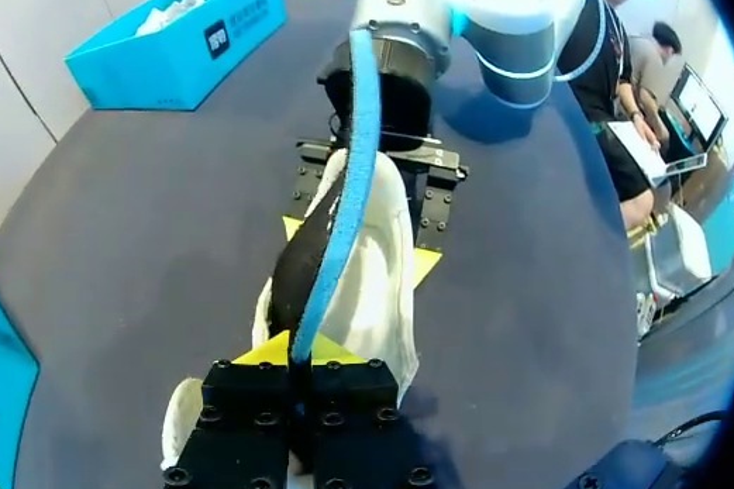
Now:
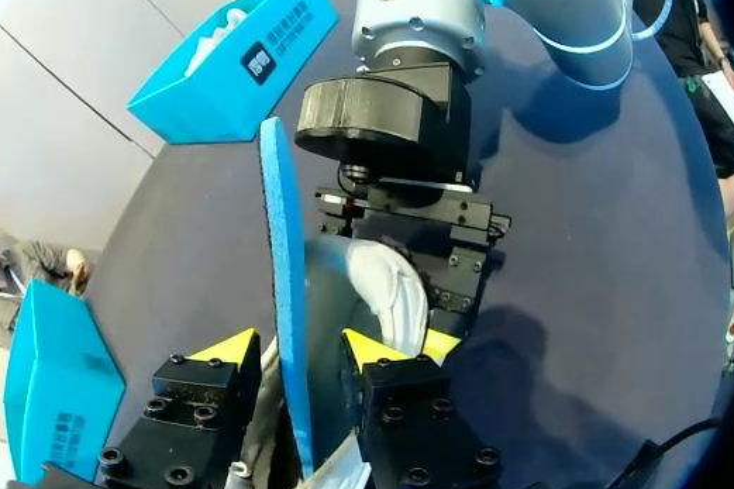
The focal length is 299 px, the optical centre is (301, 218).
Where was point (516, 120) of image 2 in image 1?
[445, 121]
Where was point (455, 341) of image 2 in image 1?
[437, 257]
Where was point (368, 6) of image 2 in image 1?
[375, 6]
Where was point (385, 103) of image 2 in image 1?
[412, 60]
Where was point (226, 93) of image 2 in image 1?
[184, 58]
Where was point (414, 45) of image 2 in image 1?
[407, 42]
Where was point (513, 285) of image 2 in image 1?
[456, 237]
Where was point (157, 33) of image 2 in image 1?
[89, 6]
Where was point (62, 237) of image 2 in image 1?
out of view
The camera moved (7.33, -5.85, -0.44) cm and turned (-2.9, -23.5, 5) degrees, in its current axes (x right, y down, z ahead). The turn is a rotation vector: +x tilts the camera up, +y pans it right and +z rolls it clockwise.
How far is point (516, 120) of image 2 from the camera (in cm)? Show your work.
Match in image 1: (445, 121)
Lens distortion: too large to triangulate
Depth by eye ~ 22.9 cm
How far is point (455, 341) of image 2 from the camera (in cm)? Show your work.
Match in image 1: (437, 257)
Lens distortion: too large to triangulate
Depth by eye ~ 13.4 cm
